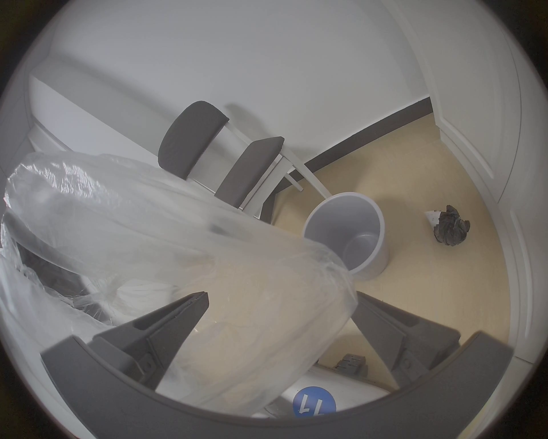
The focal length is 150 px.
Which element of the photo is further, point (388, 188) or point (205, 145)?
point (205, 145)

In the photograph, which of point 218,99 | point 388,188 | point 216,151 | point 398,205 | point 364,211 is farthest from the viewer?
point 216,151

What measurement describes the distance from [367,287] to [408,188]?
1.316 feet

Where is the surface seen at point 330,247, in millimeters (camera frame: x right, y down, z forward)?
(200, 96, 498)

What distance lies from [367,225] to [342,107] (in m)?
0.561

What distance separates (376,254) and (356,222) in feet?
0.756

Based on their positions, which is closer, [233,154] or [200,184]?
[200,184]

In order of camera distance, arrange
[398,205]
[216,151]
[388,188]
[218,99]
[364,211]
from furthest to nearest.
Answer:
[216,151]
[218,99]
[388,188]
[398,205]
[364,211]

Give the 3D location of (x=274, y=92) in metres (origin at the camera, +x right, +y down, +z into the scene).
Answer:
(-0.002, -0.589, 0.550)

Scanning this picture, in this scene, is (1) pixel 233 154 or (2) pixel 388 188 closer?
(2) pixel 388 188

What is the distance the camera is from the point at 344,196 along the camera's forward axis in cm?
38.2

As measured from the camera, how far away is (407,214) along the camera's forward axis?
41.4 centimetres

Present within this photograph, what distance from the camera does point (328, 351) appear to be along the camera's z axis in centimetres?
39.3

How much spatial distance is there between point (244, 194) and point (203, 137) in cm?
43.5

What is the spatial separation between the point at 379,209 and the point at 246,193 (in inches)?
13.47

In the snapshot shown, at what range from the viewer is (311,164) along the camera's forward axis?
2.857 ft

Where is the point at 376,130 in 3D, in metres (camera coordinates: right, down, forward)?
(0.528, -0.465, 0.600)

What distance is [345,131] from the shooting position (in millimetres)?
657

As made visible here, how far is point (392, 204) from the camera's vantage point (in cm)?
47.1

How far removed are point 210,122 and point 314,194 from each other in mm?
658

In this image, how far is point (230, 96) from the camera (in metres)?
0.578

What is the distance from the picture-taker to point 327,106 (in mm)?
571

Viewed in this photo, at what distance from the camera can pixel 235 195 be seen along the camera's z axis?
0.424 m
